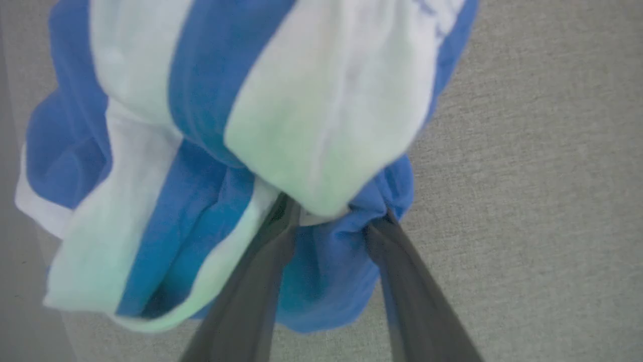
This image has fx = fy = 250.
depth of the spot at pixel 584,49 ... 10.2 cm
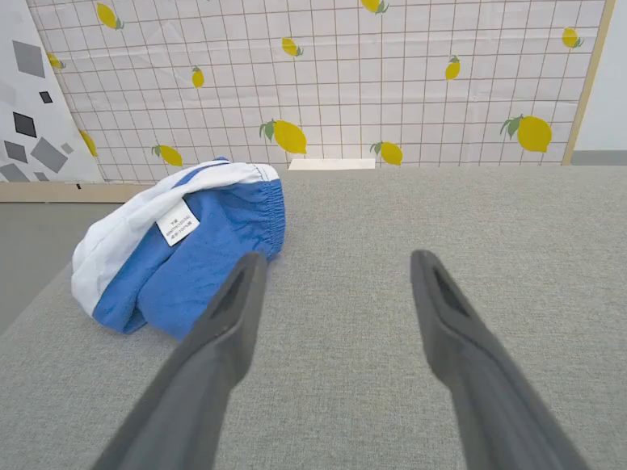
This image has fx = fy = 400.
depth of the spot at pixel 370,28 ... 82.5 cm
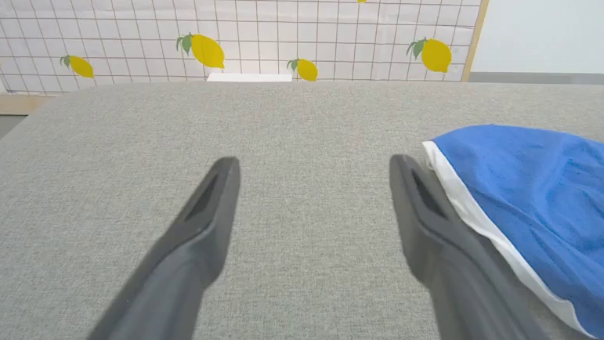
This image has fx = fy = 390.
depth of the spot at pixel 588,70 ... 117.1 cm
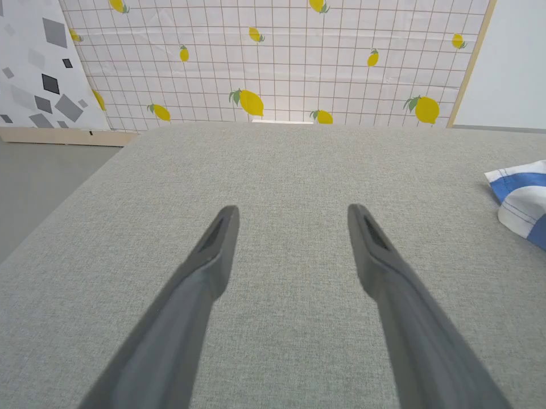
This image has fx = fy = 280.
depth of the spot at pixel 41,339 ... 20.6 cm
